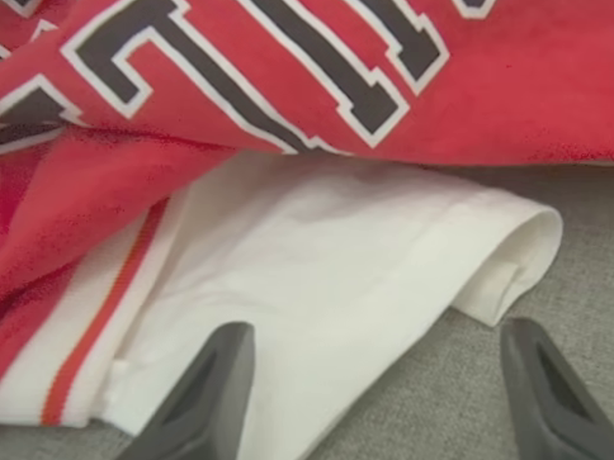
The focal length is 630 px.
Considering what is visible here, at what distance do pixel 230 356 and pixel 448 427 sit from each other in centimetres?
4.7

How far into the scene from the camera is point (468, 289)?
14.3cm

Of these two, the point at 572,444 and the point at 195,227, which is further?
the point at 195,227

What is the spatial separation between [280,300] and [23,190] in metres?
0.065

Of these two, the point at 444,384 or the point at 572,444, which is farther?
the point at 444,384

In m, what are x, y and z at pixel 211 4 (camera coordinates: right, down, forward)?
(-0.020, -0.048, 0.146)

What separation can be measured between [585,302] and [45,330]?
118 mm

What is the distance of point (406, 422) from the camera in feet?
0.397

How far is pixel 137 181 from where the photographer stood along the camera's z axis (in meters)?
0.145

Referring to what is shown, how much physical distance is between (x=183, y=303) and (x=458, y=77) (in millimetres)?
80

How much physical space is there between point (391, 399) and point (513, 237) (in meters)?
0.049

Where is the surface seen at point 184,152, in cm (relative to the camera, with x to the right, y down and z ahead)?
(-2.6, -1.7, 14.7)

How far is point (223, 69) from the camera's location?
5.59 inches

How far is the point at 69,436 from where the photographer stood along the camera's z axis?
132mm

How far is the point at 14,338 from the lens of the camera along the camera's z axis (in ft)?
0.445

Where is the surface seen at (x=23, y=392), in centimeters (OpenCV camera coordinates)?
(-5.6, 3.2, 12.9)

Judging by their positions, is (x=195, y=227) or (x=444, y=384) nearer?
(x=444, y=384)

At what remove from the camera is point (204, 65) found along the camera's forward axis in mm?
143

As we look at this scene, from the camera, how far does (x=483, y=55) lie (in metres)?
0.144

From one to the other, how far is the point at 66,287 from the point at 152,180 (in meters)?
0.030

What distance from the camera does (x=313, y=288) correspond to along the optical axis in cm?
13.9

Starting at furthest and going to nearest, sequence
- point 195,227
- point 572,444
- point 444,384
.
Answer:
point 195,227 → point 444,384 → point 572,444

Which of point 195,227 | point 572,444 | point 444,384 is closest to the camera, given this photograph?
point 572,444
